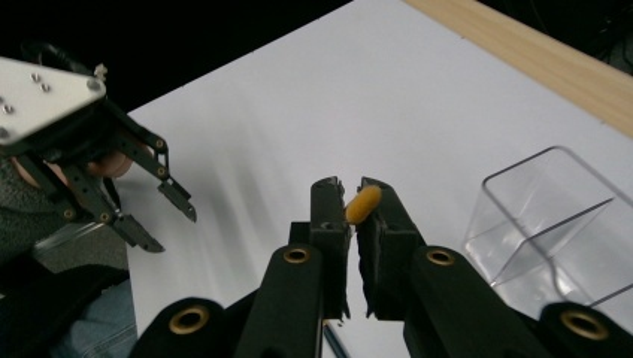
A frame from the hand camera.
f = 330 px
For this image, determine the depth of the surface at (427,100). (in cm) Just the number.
39.0
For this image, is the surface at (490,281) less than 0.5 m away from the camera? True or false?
true
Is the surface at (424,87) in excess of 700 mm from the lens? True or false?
false
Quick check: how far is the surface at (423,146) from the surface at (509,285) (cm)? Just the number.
15.9
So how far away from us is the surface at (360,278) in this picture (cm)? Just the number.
29.1
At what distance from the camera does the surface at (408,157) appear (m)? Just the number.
0.350
